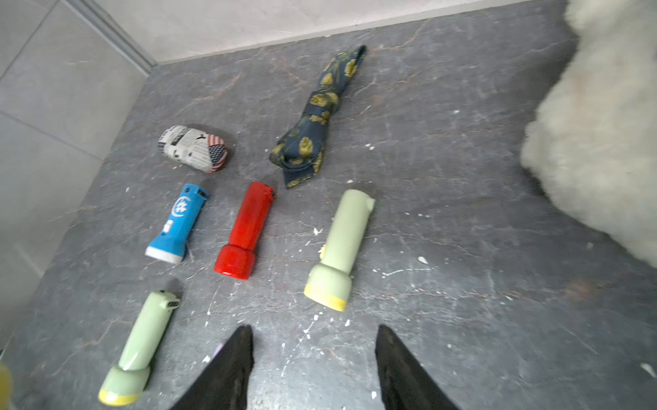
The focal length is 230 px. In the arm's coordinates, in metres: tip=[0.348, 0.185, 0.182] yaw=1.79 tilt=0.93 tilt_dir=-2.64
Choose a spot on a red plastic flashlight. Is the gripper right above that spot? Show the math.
Red plastic flashlight: pixel (236, 259)
Where the gripper would land: (372, 324)
Error right in the picture: about -0.152 m
Error up in the picture: about 0.064 m
Picture right, in the arm's axes = (cos(yaw), sin(yaw)) = (cos(1.79), sin(1.79)) = (-0.217, 0.976)
Picture up, in the arm's axes = (-sin(yaw), cos(yaw)) = (-0.976, -0.217)
Move = error right * picture right + error up * picture up = -0.152 * (-0.217, 0.976) + 0.064 * (-0.976, -0.217) = (-0.029, -0.162) m
Target = tip + move = (0.348, 0.185) + (-0.029, -0.162) = (0.319, 0.023) m
Length of the move = sqrt((-0.029)^2 + (-0.162)^2) = 0.165 m
Lined up (within 0.02 m)? 0.165 >= 0.02, so no
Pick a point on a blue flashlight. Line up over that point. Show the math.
Blue flashlight: pixel (165, 248)
Where the gripper would land: (372, 324)
Error right in the picture: about -0.275 m
Error up in the picture: about 0.085 m
Picture right, in the arm's axes = (cos(yaw), sin(yaw)) = (cos(1.79), sin(1.79)) = (-0.217, 0.976)
Picture up, in the arm's axes = (-sin(yaw), cos(yaw)) = (-0.976, -0.217)
Move = error right * picture right + error up * picture up = -0.275 * (-0.217, 0.976) + 0.085 * (-0.976, -0.217) = (-0.023, -0.287) m
Target = tip + move = (0.348, 0.185) + (-0.023, -0.287) = (0.325, -0.102) m
Length of the move = sqrt((-0.023)^2 + (-0.287)^2) = 0.288 m
Lined up before moving (within 0.02 m)? 0.288 >= 0.02, so no
